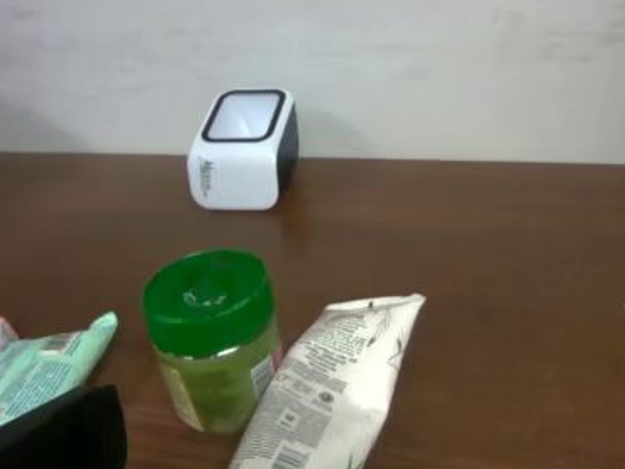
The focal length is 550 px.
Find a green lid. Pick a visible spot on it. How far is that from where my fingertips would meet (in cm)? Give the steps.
Where the fingertips would meet: pixel (380, 421), depth ≈ 9.5 cm
Green lid: pixel (207, 298), depth ≈ 27.9 cm
Forward = object depth - fingertip depth = 27.9 - 9.5 = 18.4 cm
Right of the fingertips ≈ -8.8 cm
Down from the fingertips ≈ 0.5 cm
Straight-line distance = √(forward² + right² + down²) = √(18.4² + (-8.8)² + 0.5²) = 20.4 cm
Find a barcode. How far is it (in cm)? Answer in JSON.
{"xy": [290, 461], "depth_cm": 23.9}
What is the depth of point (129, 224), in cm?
53.5
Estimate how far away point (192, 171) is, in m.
0.533
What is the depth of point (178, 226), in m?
0.526
